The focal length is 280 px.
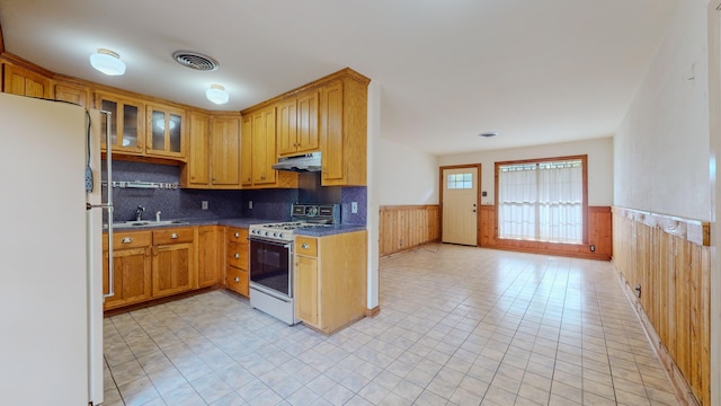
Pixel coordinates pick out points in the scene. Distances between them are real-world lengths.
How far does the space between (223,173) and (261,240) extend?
4.91ft

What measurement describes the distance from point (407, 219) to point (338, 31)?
463 cm

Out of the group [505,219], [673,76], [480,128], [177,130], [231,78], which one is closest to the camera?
[673,76]

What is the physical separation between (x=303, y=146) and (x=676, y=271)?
306cm

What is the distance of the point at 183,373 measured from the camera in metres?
1.88

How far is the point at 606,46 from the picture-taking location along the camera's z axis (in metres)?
2.22

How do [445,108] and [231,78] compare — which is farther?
[445,108]

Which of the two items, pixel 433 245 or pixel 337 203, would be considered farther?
pixel 433 245

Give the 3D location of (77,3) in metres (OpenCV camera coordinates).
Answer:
(-1.76, -1.23, 1.73)

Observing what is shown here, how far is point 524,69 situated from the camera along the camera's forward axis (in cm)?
259

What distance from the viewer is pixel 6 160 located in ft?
4.15

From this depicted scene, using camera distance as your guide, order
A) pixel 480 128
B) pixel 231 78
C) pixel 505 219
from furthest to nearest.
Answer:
pixel 505 219, pixel 480 128, pixel 231 78

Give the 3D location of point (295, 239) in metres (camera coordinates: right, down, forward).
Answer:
(-0.60, 0.34, 2.58)

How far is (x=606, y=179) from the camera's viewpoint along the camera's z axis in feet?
17.5

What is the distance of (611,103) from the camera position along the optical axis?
3.45m

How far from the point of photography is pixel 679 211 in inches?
69.3

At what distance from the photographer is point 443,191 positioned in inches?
289

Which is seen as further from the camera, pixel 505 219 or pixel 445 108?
pixel 505 219

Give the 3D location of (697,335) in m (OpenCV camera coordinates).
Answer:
(1.75, 0.69, 1.45)

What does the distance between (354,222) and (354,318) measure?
0.95 metres

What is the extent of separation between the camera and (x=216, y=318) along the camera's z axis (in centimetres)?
277

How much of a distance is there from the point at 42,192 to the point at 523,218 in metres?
7.08

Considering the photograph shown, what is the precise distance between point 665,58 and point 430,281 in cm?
317
